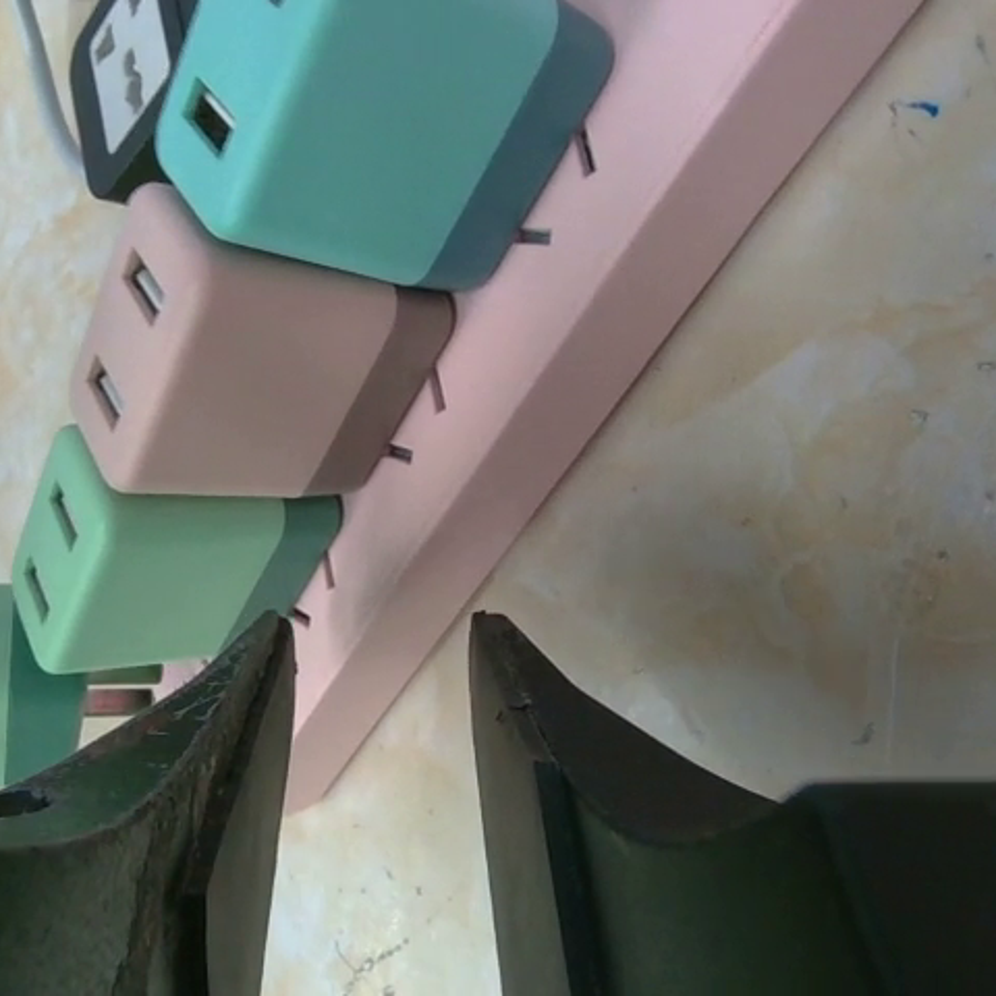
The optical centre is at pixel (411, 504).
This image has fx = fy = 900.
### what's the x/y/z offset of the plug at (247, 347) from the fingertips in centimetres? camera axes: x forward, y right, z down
(-2.8, -1.8, -4.2)

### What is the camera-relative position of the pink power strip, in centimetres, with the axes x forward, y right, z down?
(10.7, 3.9, -5.2)

